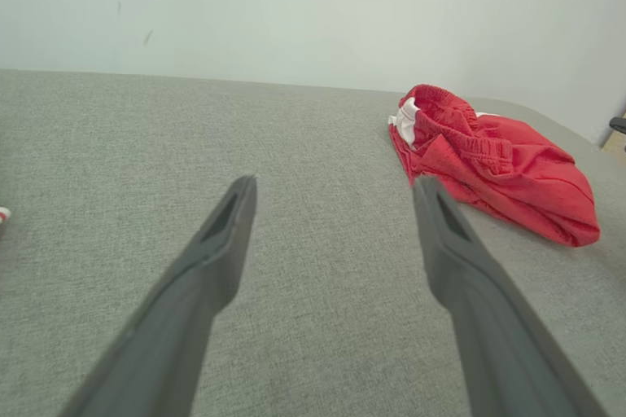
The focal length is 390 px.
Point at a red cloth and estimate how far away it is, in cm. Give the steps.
Location: (505, 172)
Edge pixels: (415, 132), (592, 202)
Size in the image = sqrt((592 - 415)**2 + (202 - 132)**2) = 190 px
True size ~ 15.0 cm
Distance = focal length * true size / size in the image = 390 * 15.0 / 190 = 30.8 cm
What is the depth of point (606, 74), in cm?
90.5
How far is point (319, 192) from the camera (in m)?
0.289
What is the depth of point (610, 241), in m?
0.352
